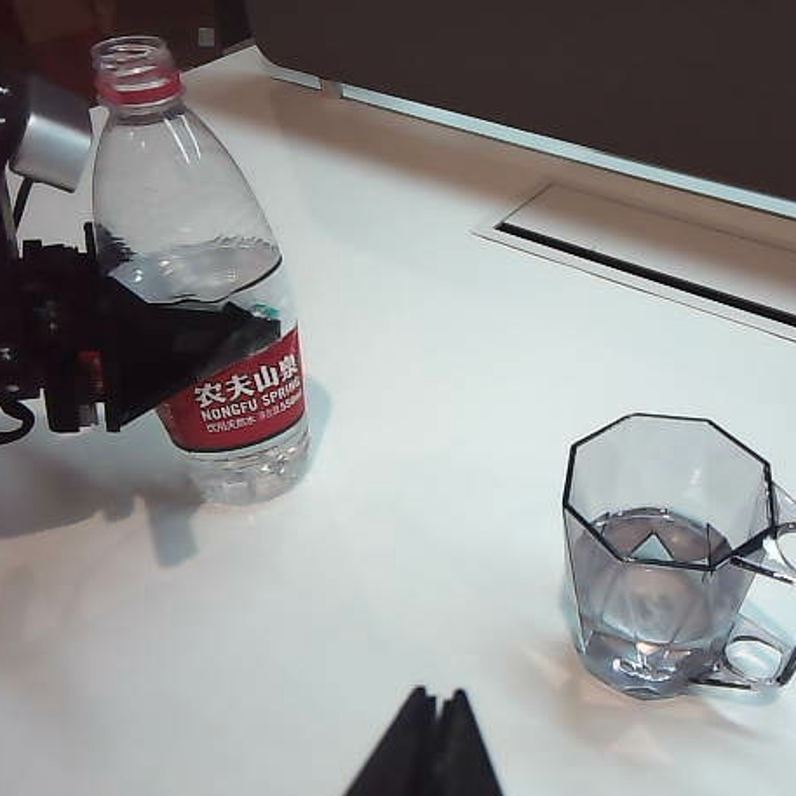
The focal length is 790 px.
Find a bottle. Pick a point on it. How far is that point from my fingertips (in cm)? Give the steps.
Where the fingertips would meet: pixel (442, 724), depth ≈ 9.6 cm
Bottle: pixel (183, 234), depth ≈ 32.9 cm
Forward = object depth − fingertip depth = 32.9 − 9.6 = 23.3 cm
Right of the fingertips ≈ -12.9 cm
Down from the fingertips ≈ -11.2 cm
Distance = √(forward² + right² + down²) = √(23.3² + (-12.9)² + (-11.2)²) = 28.9 cm
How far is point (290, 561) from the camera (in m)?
0.40
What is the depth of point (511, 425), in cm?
47.2
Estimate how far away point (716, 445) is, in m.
0.32
